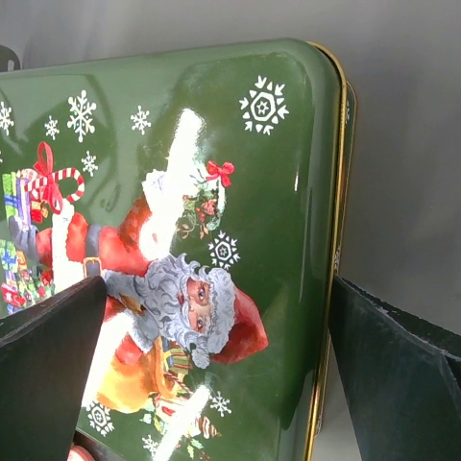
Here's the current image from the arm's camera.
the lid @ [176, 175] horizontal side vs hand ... left
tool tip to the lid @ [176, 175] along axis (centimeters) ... 2.4
